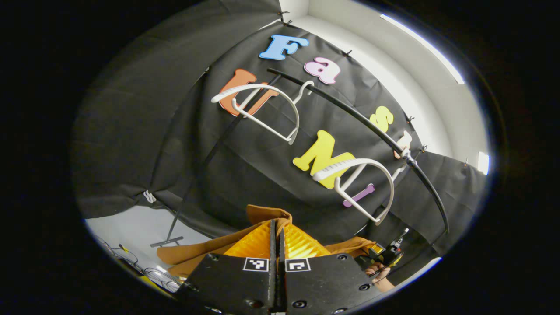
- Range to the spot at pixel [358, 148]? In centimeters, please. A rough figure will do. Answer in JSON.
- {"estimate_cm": 76}
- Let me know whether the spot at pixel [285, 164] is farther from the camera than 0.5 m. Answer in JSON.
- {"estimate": true}
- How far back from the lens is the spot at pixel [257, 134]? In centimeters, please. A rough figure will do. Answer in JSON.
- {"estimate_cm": 76}
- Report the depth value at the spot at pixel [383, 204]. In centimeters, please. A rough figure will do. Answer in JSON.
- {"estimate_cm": 74}
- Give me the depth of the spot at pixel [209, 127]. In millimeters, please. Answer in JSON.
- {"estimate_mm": 734}
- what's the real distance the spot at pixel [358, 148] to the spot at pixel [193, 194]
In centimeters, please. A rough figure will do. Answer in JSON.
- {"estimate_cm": 122}
